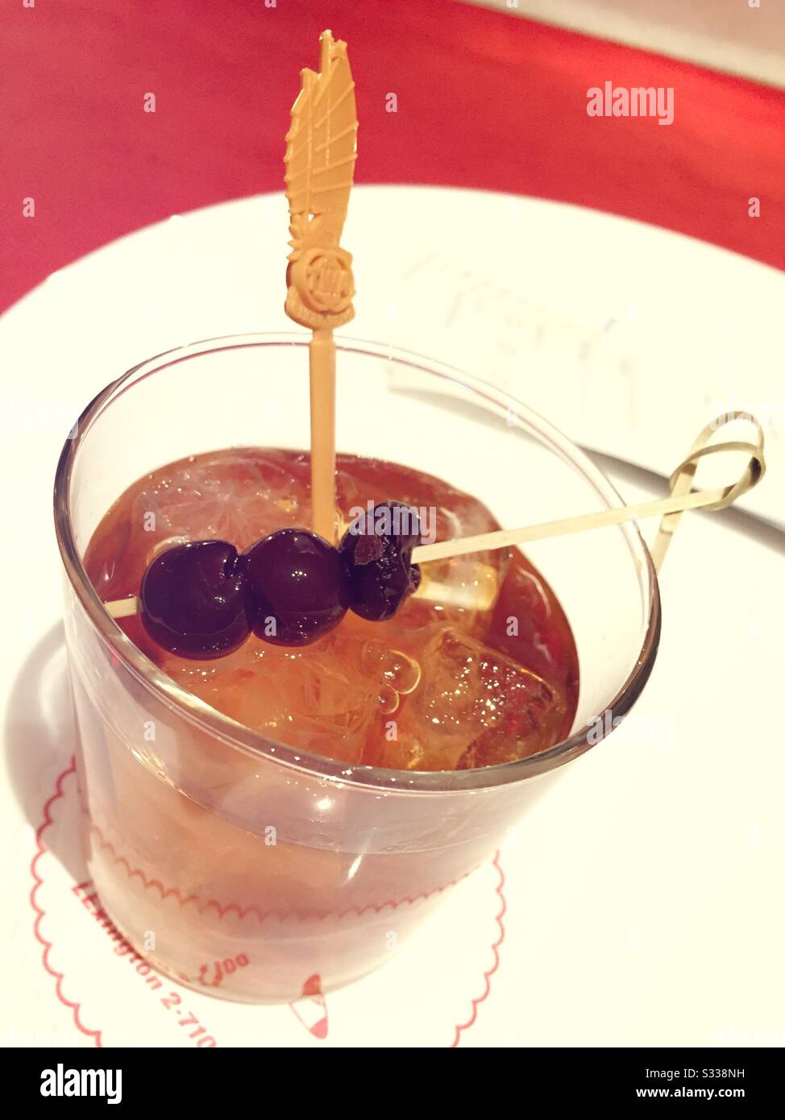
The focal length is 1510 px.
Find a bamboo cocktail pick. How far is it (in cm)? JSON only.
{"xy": [606, 516], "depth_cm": 22.0}
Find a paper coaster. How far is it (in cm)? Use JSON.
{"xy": [192, 1017], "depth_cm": 24.6}
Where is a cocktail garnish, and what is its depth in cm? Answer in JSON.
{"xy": [364, 569], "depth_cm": 22.8}
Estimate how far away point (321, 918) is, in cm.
23.6
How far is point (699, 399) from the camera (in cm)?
33.3
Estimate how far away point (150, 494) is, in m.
0.253
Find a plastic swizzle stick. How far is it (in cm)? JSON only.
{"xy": [321, 251], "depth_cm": 21.4}
